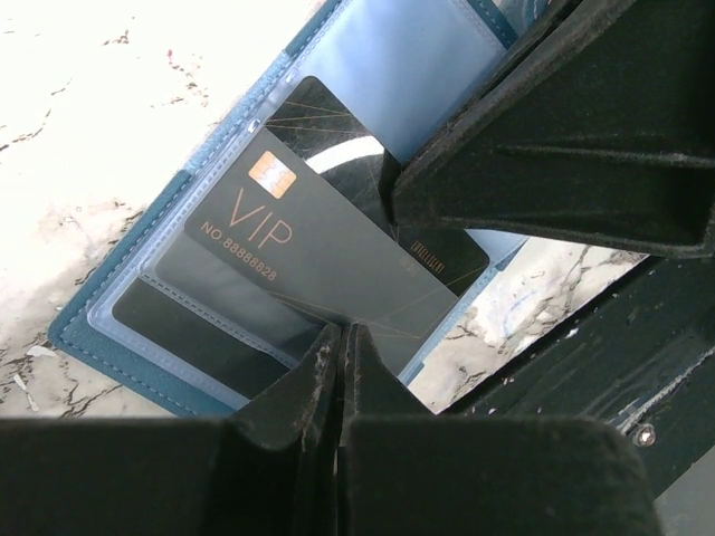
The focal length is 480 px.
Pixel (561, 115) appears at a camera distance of 11.3 cm.
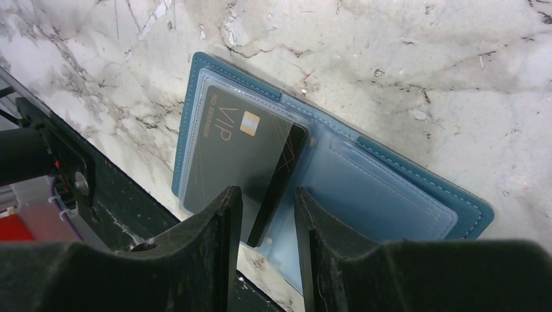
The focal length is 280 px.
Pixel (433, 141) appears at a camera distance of 11.0 cm.
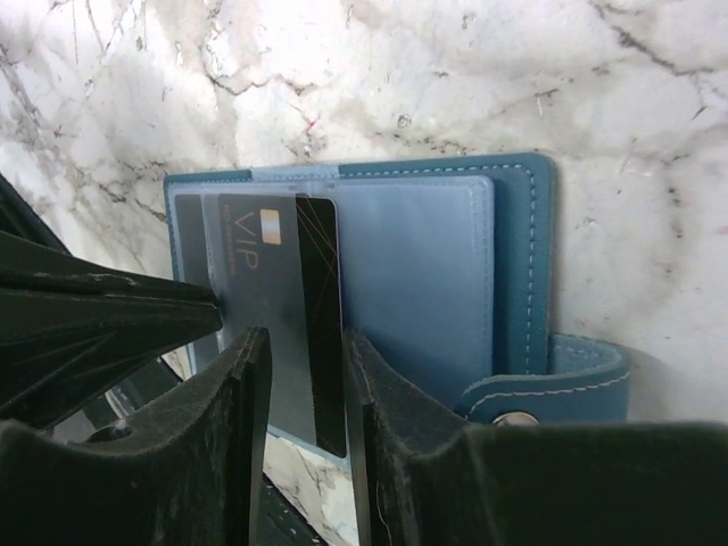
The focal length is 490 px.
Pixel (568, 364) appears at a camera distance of 11.2 cm.
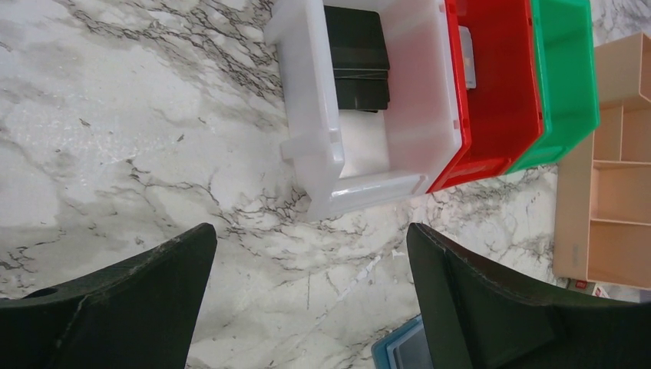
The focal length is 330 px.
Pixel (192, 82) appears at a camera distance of 23.6 cm.
